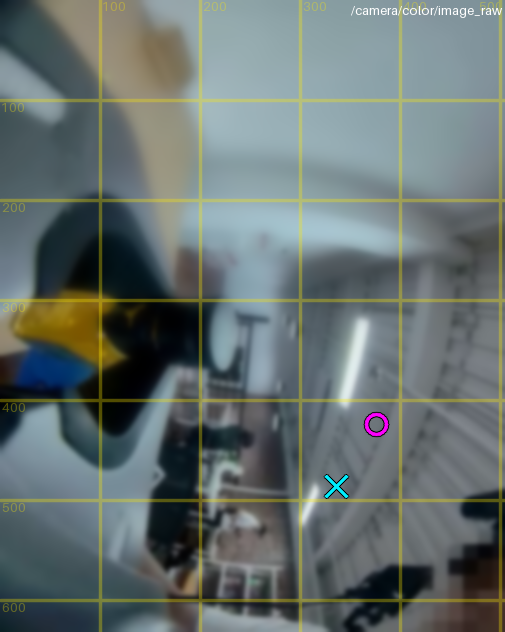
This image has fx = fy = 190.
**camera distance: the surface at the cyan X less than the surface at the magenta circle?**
No.

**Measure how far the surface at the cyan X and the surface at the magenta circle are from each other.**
1.88 m.

